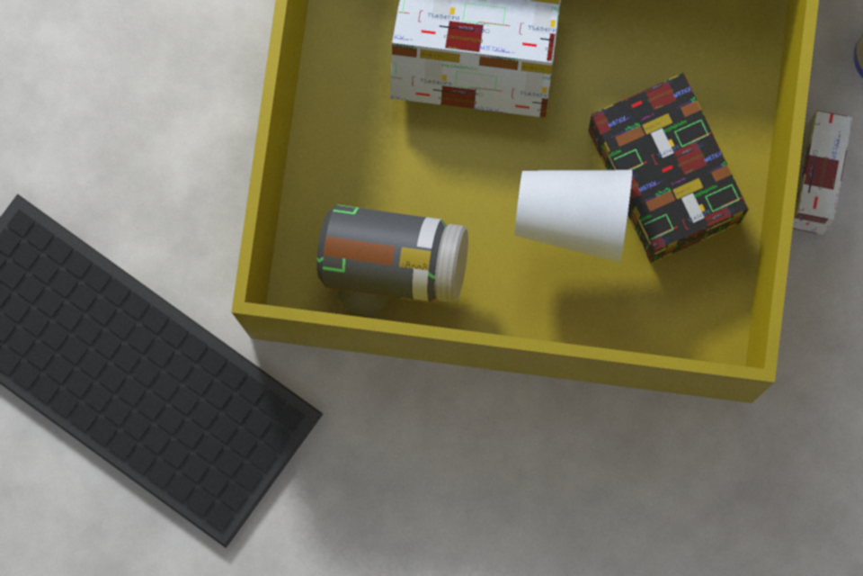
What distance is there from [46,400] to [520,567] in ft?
1.297

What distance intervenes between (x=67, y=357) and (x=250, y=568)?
0.219 m

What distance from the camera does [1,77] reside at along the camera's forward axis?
7.213 ft

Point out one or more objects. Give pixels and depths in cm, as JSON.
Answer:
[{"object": "box", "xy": [669, 167], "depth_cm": 210.6}, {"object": "jar", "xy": [392, 255], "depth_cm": 206.9}]

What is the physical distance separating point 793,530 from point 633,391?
0.165 m

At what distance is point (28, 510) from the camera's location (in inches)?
84.73

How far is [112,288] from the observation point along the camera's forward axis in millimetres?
2157

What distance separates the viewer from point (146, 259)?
2.177 metres

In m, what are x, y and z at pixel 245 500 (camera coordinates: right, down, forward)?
(-0.145, 0.167, 2.136)

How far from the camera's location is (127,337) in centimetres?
215.5

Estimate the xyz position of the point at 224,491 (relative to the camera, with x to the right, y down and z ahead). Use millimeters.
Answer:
(-162, 160, 2137)

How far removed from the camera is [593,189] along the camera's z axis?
6.730 ft

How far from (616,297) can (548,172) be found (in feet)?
0.473

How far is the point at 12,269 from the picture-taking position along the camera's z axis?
2.161 metres

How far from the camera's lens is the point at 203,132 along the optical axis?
219.0 cm
